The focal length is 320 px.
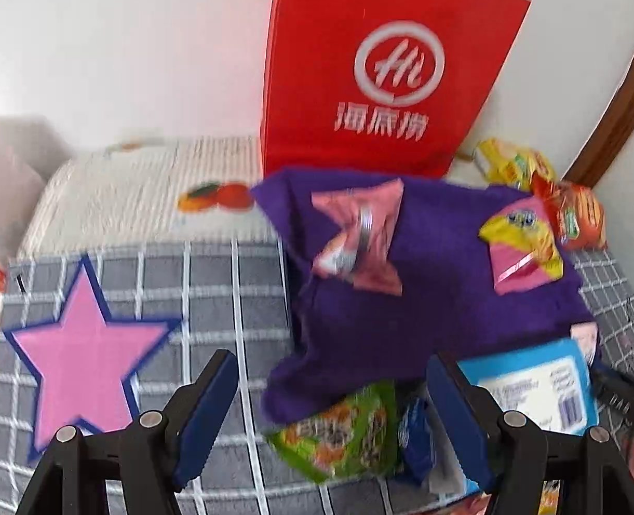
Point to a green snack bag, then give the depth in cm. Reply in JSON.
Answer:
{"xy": [344, 436], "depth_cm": 17.1}

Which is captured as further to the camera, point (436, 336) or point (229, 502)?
point (436, 336)

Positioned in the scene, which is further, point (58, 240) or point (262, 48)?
point (262, 48)

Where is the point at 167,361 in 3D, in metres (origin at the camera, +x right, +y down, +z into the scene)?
(-0.113, 0.076, 0.212)

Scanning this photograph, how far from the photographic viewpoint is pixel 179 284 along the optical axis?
249 mm

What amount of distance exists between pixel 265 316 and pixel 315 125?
0.603 feet

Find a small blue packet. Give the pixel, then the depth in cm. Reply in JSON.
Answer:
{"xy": [416, 436], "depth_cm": 17.2}

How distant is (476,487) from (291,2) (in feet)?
1.178

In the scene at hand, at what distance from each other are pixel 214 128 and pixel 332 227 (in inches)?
8.62

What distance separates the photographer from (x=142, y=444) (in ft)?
0.189

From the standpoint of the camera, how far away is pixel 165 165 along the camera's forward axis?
1.120 feet

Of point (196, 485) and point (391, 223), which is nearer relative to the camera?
point (196, 485)

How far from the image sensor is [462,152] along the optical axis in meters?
0.474

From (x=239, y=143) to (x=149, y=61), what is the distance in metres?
0.164

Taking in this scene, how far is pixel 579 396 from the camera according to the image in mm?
175

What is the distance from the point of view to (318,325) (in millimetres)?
246

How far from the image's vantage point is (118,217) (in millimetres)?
284

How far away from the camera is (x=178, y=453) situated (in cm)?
6.0

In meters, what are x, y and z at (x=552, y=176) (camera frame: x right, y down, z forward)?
(0.390, -0.141, 0.416)
